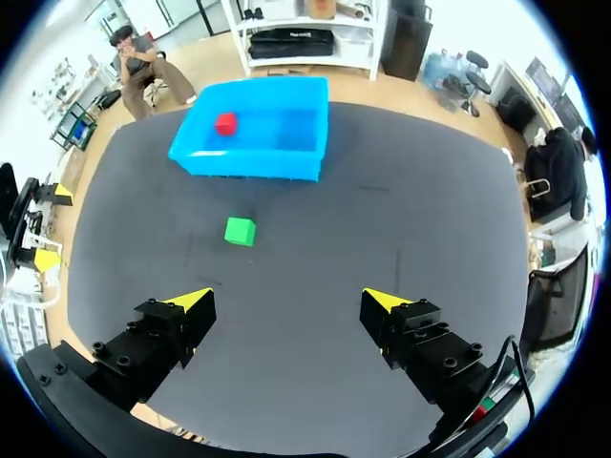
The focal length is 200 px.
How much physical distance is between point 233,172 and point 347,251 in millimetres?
200

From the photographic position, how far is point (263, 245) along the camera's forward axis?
270mm

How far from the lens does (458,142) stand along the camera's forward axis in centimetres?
28.8

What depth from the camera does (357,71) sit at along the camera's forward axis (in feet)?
4.476

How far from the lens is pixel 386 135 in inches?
11.95

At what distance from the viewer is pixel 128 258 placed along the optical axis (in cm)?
28.3

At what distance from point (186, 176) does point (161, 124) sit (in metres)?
0.222

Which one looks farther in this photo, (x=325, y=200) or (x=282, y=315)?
(x=325, y=200)

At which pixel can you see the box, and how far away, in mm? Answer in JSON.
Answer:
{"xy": [249, 165], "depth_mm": 263}

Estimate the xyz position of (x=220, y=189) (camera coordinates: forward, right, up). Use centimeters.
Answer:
(30.2, -11.7, 5.2)

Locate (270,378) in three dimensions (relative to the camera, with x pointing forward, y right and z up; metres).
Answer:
(0.215, -0.033, -0.214)

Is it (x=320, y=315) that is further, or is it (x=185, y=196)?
(x=185, y=196)

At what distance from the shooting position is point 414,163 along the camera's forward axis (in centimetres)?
28.3

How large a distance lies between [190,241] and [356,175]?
0.272m

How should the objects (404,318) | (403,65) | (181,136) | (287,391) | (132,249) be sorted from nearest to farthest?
(404,318) → (287,391) → (181,136) → (132,249) → (403,65)

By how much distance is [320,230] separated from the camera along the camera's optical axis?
26.8cm

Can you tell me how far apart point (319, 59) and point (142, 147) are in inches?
61.32

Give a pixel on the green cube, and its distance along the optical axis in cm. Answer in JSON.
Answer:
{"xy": [240, 232], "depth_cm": 24.8}

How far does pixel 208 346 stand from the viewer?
0.234 metres
